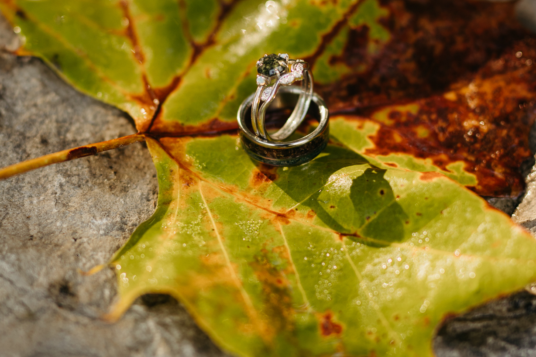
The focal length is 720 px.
<question>In this picture, how far from the camera is the fallen leaf on rock at pixel column 381, row 152? Reply in plain English.</question>
<answer>About 6.9 inches.</answer>
<question>what's the gap in depth from the spot at column 211, row 271 to the spot at column 108, row 79
Reply in plain English.</question>
<answer>That's about 1.5 inches.</answer>
<question>At what distance from the camera does the dark inlay ring band at pixel column 287, row 147 appear? Reply in plain English.</question>
<answer>Estimated at 6.7 inches.</answer>
<question>What is the distance between the camera and the spot at column 5, row 298? Reply in plain English.</question>
<answer>The depth is 6.3 inches.</answer>
<question>From where this photo was taken, how far away is the spot at column 434, row 240? Reply in plain English.</question>
<answer>Approximately 6.0 inches.</answer>
